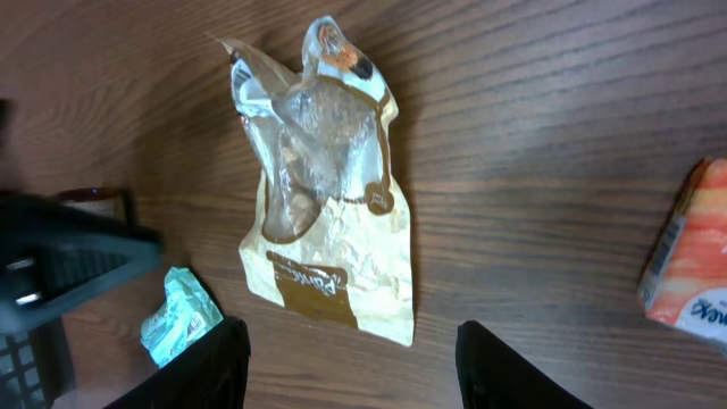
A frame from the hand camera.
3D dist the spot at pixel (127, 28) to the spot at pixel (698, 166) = 44.4 centimeters
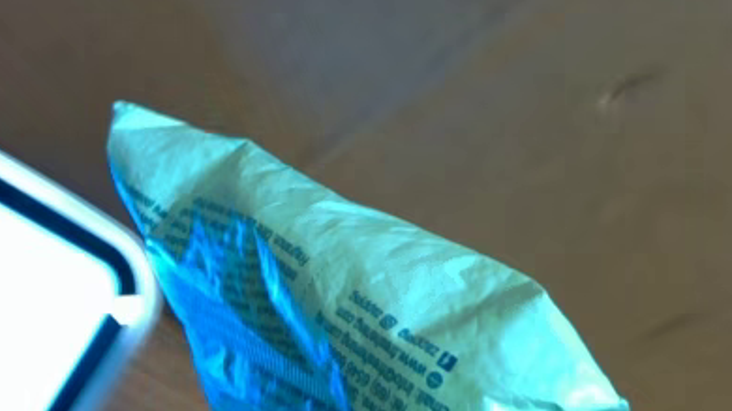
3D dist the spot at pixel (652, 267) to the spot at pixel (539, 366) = 16.8 centimeters
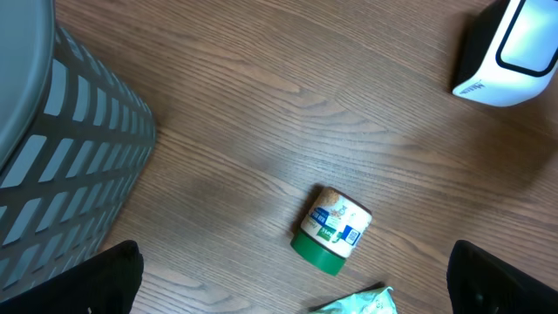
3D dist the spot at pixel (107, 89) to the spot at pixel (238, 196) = 21.3 centimeters
